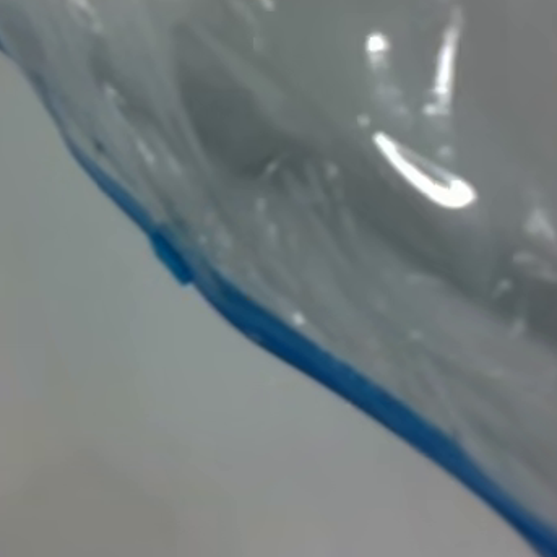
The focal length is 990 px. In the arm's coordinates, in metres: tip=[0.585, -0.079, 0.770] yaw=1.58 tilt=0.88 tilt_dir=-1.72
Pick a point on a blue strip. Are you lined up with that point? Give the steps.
Blue strip: at (522, 520)
Spot straight below the gripper: (528, 302)
Gap right in the picture ≈ 0.001 m
Gap up in the picture ≈ -0.039 m
Picture right, in the arm's axes = (cos(yaw), sin(yaw)) = (cos(1.58), sin(1.58)) = (-0.009, 1.000)
Picture up, in the arm's axes = (-sin(yaw), cos(yaw)) = (-1.000, -0.009)
Move = gap right × picture right + gap up × picture up = 0.001 × (-0.009, 1.000) + (-0.039) × (-1.000, -0.009) = (0.039, 0.001) m
Target = tip + move = (0.585, -0.079) + (0.039, 0.001) = (0.624, -0.078) m
Distance to move = √(0.039² + 0.001²) = 0.039 m
Lined up (within 0.02 m)? 0.039 ≥ 0.02, so no
